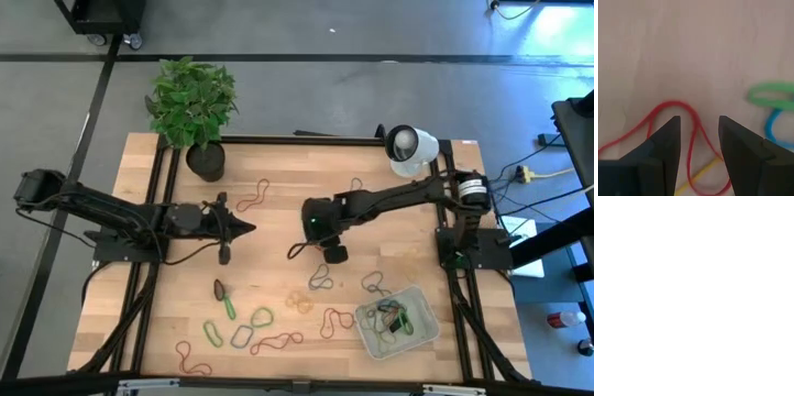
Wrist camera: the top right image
Question: Point (663, 145) closer than point (712, 68)? Reply YES or NO.
Answer: YES

Question: depth of point (786, 26)
Answer: About 12.9 cm

Question: Quick one: depth of point (781, 28)?
Answer: About 12.8 cm

